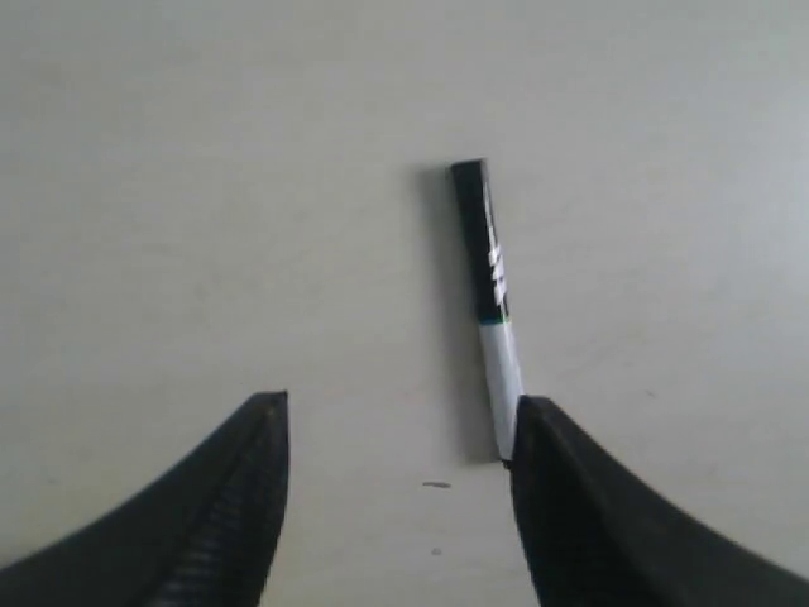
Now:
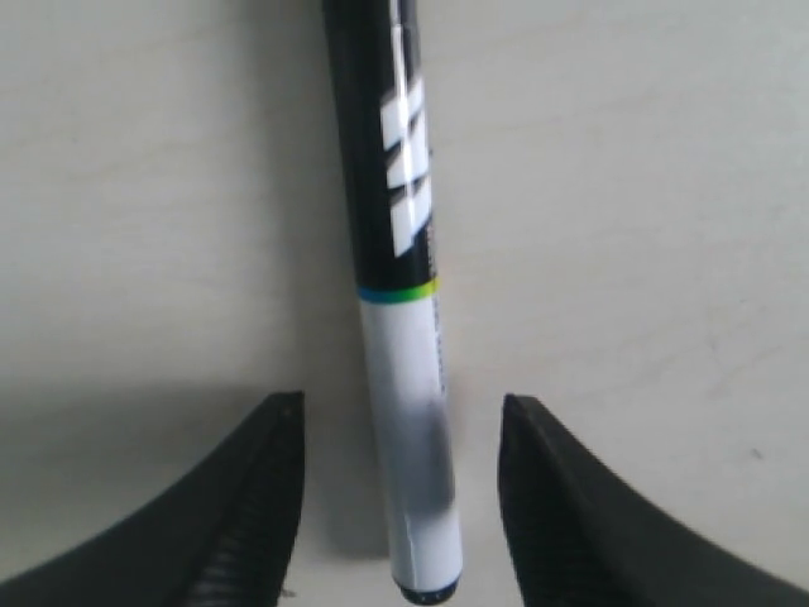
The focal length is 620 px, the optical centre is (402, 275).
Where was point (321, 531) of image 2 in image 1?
[461, 450]
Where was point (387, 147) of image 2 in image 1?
[490, 266]
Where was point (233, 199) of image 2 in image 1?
[425, 293]
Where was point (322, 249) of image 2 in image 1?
[459, 311]
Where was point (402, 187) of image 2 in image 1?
[496, 280]
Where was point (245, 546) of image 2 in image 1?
on the gripper
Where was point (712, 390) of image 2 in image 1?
[622, 364]
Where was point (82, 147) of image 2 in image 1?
[371, 277]
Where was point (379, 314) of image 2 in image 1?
[490, 329]
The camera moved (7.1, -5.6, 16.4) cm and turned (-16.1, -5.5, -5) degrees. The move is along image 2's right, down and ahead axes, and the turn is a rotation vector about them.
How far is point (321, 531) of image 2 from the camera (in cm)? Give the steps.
Same point in image 1: (461, 450)
Lens distortion: small
Without the rotation = (461, 450) rotated by (16.1, 5.5, 5) degrees = (511, 279)
Shift in y = 279 − 531 = -252 px
Pixels from centre = 279 − 275 = 4 px
Depth = (focal length × move down − pixels from centre × move ahead) / shift = (620 × (-5.6) − 4 × 16.4) / (-252) = (-3472 − 65.6) / (-252) = -3537.6 / (-252) = 14.0 cm
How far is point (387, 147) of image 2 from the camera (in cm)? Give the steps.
Same point in image 1: (490, 266)
Lens distortion: small
Without the rotation = (490, 266) rotated by (16.1, 5.5, 5) degrees = (566, 96)
Shift in x = 566 − 387 = 179 px
Pixels from centre = 566 − 402 = 164 px
Depth = (focal length × move right − pixels from centre × move ahead) / shift = (620 × 7.1 − 164 × 16.4) / 179 = (4402 − 2689.6) / 179 = 1712.4 / 179 = 9.6 cm
